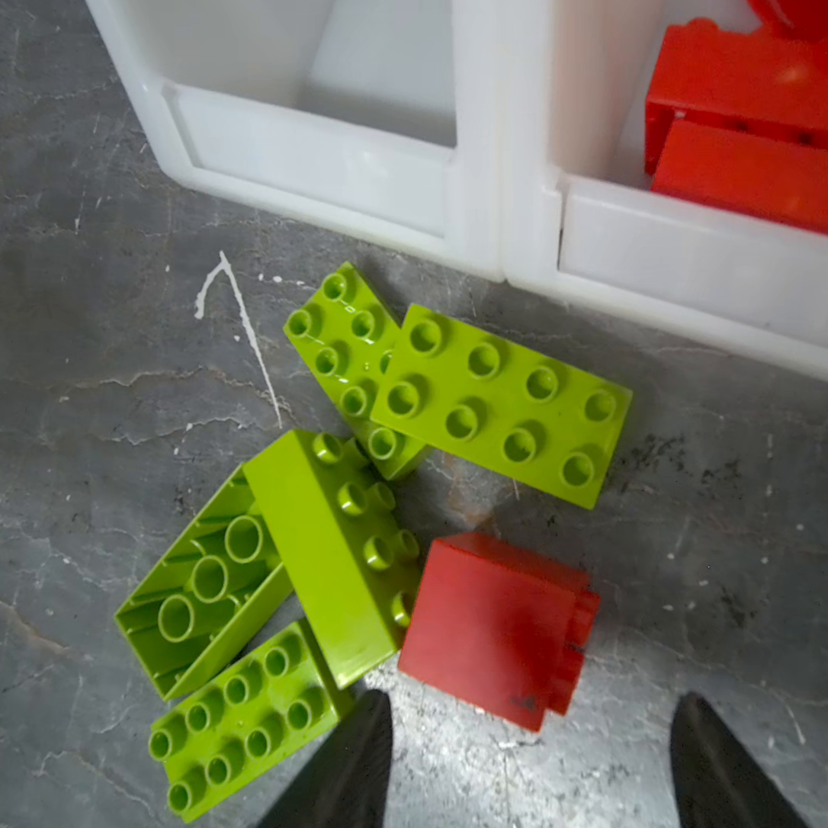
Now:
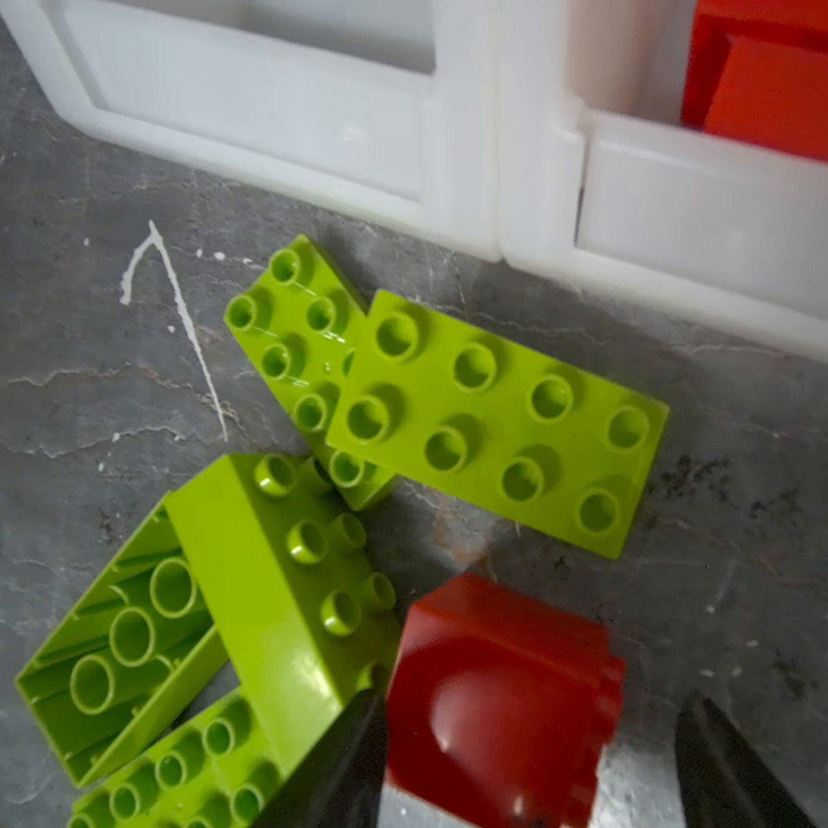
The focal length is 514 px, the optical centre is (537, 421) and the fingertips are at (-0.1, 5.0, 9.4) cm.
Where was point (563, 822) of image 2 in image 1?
[547, 706]
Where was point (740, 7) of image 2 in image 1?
[677, 98]
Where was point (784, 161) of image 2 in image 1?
[707, 211]
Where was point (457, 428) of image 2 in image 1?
[470, 406]
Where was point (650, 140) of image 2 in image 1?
[610, 195]
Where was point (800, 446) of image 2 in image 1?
[740, 425]
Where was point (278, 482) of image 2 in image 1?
[331, 452]
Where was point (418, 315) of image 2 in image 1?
[442, 322]
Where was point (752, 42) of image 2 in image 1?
[687, 122]
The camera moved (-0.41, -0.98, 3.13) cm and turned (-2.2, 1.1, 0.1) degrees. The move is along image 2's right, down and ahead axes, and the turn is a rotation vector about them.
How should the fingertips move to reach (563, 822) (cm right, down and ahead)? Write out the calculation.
Match in image 1: (547, 706)
Lens distortion: small
With the camera's turn undone = (547, 706) rotated by (2.2, -1.1, -0.1) degrees = (537, 681)
Shift in y = 681 - 822 = -141 px
Pixels from centre = 681 - 421 = 260 px
Depth = (focal length * move down - pixels from centre * move ahead) / shift = (514 * (-0.98) - 260 * 3.13) / (-141) = (-503.72 - 813.8) / (-141) = -1317.52 / (-141) = 9.3 cm
Right of the camera ≈ 0.5 cm
Down from the camera ≈ 6.8 cm
Offset = (right, down, depth) - fingertips = (0.5, 6.8, 9.3) - (-0.1, 5.0, 9.4) = (0.6, 1.8, -0.1) cm
If I closed now, would that point be between the fingertips? maybe
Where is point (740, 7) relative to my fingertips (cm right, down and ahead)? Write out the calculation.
Match in image 1: (677, 98)
Lens distortion: small
With the camera's turn undone = (677, 98) rotated by (2.2, -1.1, -0.1) degrees = (669, 71)
Shift in x = 669 - 740 = -71 px
Pixels from centre = 669 - 537 = 132 px
Depth = (focal length * move right - pixels from centre * move ahead) / shift = (514 * (-0.41) - 132 * 3.13) / (-71) = (-210.74 - 413.16) / (-71) = -623.9 / (-71) = 8.8 cm
Right of the camera ≈ 3.5 cm
Down from the camera ≈ -6.7 cm
Offset = (right, down, depth) - fingertips = (3.5, -6.7, 8.8) - (-0.1, 5.0, 9.4) = (3.6, -11.7, -0.6) cm
If I closed now, would that point be between the fingertips? no
